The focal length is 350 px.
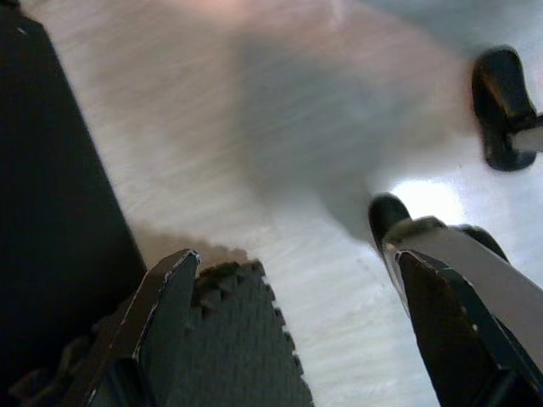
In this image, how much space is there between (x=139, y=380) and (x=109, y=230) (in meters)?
0.610

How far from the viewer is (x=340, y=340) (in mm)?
658

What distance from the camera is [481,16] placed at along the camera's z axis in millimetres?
506

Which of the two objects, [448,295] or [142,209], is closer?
[448,295]

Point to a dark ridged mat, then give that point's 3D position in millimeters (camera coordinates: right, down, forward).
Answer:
(242,338), at (-45, 192, 487)

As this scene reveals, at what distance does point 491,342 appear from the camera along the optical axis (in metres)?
0.070

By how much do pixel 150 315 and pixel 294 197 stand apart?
0.541 meters

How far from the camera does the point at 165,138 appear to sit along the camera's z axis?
2.011ft

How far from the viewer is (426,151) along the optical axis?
56.6 centimetres

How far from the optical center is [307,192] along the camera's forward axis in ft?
1.993

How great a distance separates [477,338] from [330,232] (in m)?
0.546

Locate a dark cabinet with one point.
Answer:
[50,195]

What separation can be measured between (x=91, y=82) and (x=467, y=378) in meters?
0.697

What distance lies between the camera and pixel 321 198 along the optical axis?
60.9 centimetres

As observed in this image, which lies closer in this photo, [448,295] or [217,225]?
[448,295]

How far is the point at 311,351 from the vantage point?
2.183ft

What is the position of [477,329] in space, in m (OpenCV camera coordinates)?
(0.043, 0.027, 0.073)

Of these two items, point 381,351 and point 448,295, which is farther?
point 381,351

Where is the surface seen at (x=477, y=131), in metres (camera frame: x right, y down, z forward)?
(0.325, -0.115, 0.549)
